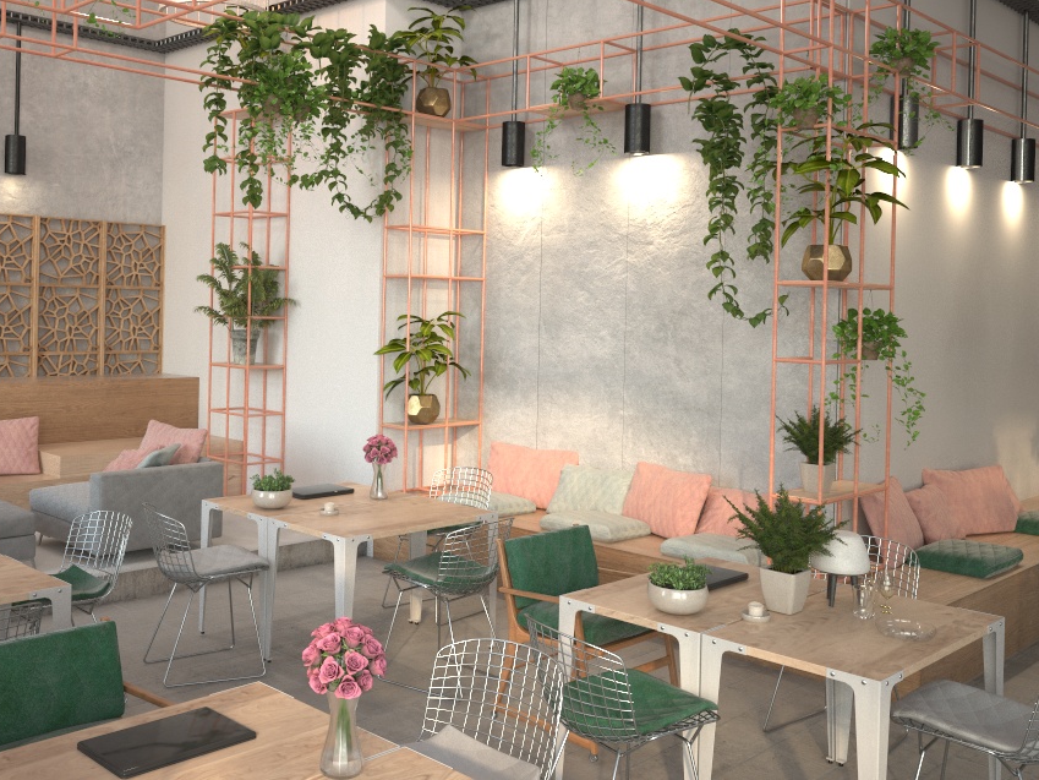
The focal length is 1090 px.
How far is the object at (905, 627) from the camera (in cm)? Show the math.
Edge pixels: (876, 625), (935, 633)
Real size ~ 23.2 cm
Size in pixels = sqrt((935 - 876)**2 + (633 - 625)**2) = 60 px
Depth = focal length * real size / size in pixels = 1090 * 23.2 / 60 = 421.5 cm
